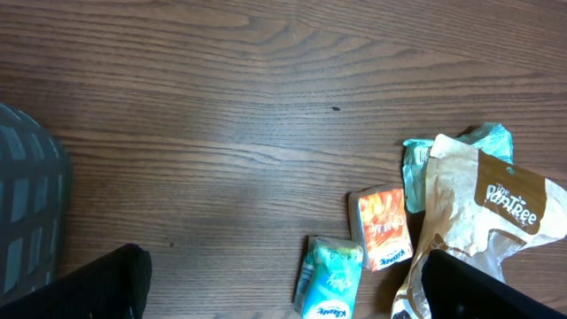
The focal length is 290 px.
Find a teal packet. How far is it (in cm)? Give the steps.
Pixel: (331, 268)
Edge pixels: (300, 274), (357, 286)
Size in pixels = √((357 − 300)² + (286 − 274)²) = 58 px
Real size ≈ 5.4 cm
Distance from the camera = focal length × real size ÷ size in pixels = 290 × 5.4 ÷ 58 = 27.0 cm
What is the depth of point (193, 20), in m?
0.261
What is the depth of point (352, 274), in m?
0.261
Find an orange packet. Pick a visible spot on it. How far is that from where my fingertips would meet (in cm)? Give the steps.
Where the fingertips would meet: at (281, 262), depth ≈ 9.5 cm
Orange packet: at (376, 213), depth ≈ 27.6 cm
Forward = object depth − fingertip depth = 27.6 − 9.5 = 18.1 cm
Right of the fingertips ≈ 8.9 cm
Down from the fingertips ≈ 1.7 cm
Total distance = √(forward² + right² + down²) = √(18.1² + 8.9² + 1.7²) = 20.2 cm
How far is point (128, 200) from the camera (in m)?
0.250
